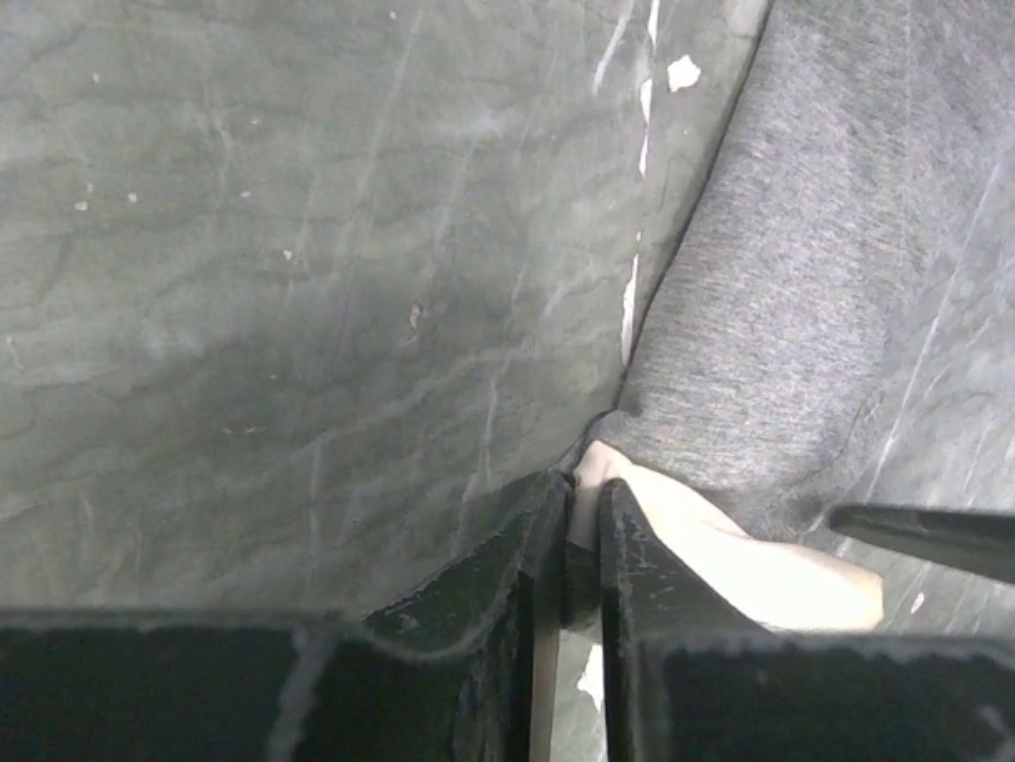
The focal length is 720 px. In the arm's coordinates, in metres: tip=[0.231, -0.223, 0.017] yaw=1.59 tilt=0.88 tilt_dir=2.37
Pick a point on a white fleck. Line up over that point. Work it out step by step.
White fleck: pixel (684, 74)
Going straight down, the gripper lands at: (560, 476)
Gap right in the picture ≈ 0.030 m
Gap up in the picture ≈ 0.081 m
Picture right, in the arm's axes = (cos(yaw), sin(yaw)) = (cos(1.59), sin(1.59)) = (-0.019, 1.000)
Picture up, in the arm's axes = (-sin(yaw), cos(yaw)) = (-1.000, -0.019)
Move = gap right · picture right + gap up · picture up = 0.030 · (-0.019, 1.000) + 0.081 · (-1.000, -0.019) = (-0.082, 0.028) m
Goal = tip + move = (0.231, -0.223) + (-0.082, 0.028) = (0.149, -0.195) m
Length of the move = √((-0.082)² + 0.028²) = 0.087 m
Lined up already (within 0.02 m)? 0.087 ≥ 0.02, so no
